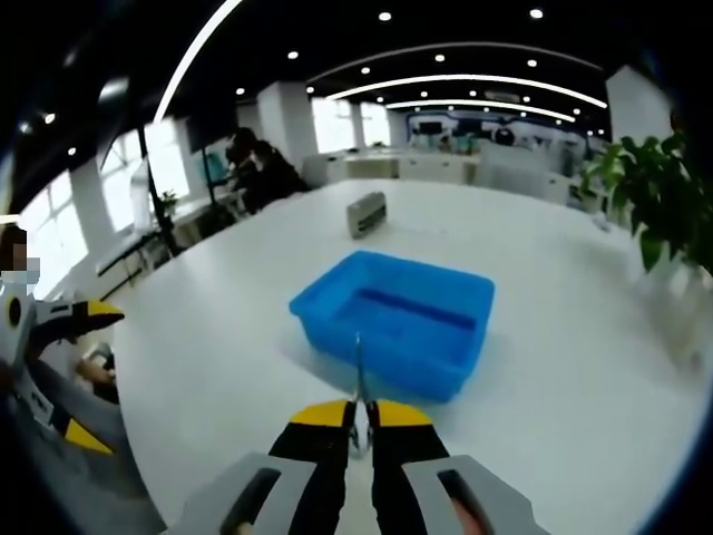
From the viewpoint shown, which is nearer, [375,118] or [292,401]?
[292,401]

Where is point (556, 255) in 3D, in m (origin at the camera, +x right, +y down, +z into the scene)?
(0.373, -0.052, 0.330)

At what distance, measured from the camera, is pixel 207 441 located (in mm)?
143

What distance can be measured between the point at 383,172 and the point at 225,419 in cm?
354.0

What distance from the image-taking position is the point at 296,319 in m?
0.28

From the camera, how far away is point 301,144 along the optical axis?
3177 millimetres

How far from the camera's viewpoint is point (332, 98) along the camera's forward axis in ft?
13.12

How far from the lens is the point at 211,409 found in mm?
173

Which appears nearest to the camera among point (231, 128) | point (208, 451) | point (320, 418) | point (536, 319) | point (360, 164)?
point (320, 418)

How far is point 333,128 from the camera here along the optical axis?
439.2 cm

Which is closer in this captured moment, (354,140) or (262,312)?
(262,312)

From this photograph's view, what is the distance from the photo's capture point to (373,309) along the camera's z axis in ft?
0.90

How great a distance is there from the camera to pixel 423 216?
53.4cm

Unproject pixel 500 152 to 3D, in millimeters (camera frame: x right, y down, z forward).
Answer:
(857, -795, 1082)

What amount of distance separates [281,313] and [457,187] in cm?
80.5

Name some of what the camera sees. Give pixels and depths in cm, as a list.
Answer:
- blue plastic container [433,373]: 15.5 cm

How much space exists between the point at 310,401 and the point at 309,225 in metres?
0.47

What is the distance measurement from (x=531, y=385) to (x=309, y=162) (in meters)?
2.12
